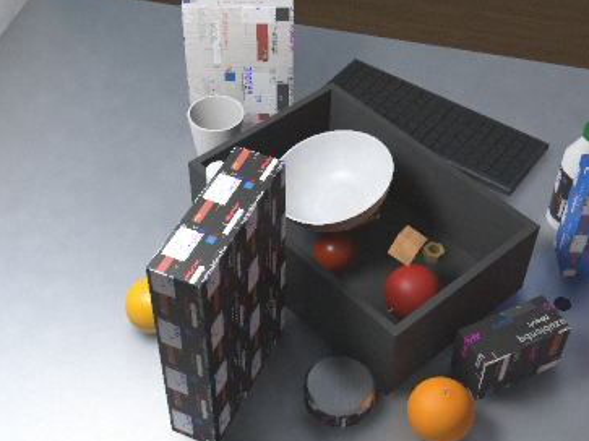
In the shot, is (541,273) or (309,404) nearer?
(309,404)

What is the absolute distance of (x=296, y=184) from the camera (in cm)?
128.8

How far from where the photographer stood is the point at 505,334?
1111mm

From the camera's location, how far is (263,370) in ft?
3.82

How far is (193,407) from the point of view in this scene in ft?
3.42

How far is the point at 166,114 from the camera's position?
1.50 metres

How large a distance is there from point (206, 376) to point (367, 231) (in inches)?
16.54

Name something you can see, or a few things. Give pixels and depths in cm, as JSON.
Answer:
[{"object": "block", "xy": [408, 245], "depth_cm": 117.6}, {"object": "cup", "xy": [214, 117], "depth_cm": 140.0}]

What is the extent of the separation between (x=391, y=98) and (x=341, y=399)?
1.925 feet

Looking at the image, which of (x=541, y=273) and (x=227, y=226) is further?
(x=541, y=273)

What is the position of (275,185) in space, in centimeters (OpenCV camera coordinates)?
(-2.0, -3.6, 98.8)

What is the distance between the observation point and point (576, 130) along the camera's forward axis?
1485 mm

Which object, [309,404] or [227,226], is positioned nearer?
[227,226]

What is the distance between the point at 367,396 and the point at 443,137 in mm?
502

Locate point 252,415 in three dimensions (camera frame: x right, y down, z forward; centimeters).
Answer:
(-5.0, 23.3, 111.8)

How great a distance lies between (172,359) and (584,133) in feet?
2.03

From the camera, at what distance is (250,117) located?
1479mm

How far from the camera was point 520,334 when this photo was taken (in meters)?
1.11
